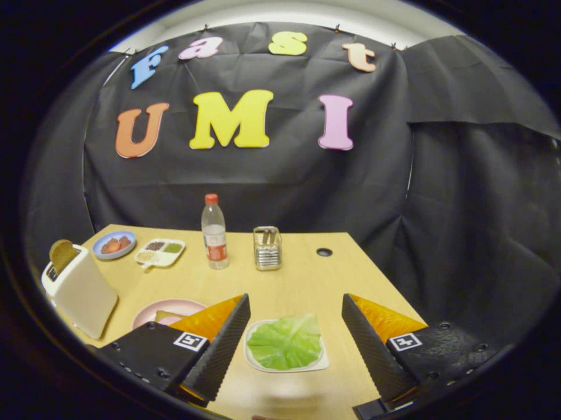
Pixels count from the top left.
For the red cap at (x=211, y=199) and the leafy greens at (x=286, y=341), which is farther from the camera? the red cap
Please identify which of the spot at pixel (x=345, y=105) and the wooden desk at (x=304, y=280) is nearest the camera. the wooden desk at (x=304, y=280)
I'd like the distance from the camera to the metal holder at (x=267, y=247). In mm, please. 498 mm
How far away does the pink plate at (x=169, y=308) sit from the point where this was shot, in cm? 28.9 cm
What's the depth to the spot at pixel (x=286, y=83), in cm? 65.9 cm
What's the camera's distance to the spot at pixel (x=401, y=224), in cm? 83.4 cm
